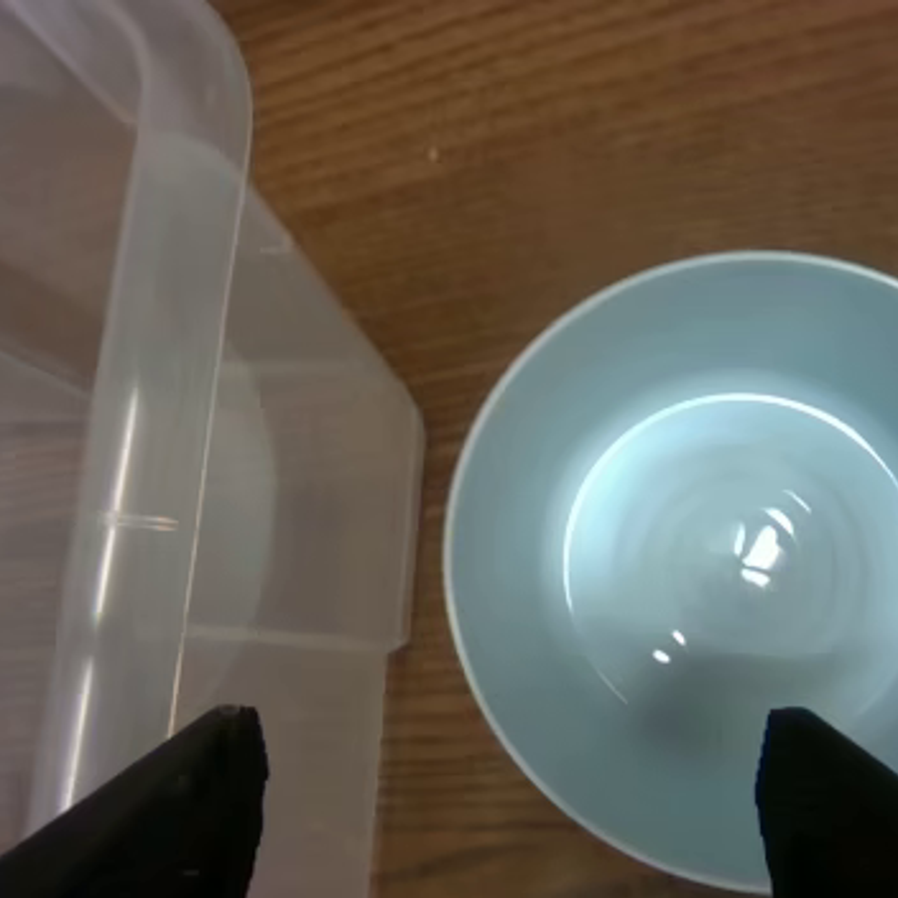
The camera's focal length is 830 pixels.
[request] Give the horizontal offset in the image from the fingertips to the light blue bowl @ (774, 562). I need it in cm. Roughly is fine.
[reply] right by 7 cm
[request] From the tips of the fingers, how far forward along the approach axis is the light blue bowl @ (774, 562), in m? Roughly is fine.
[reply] around 0.10 m
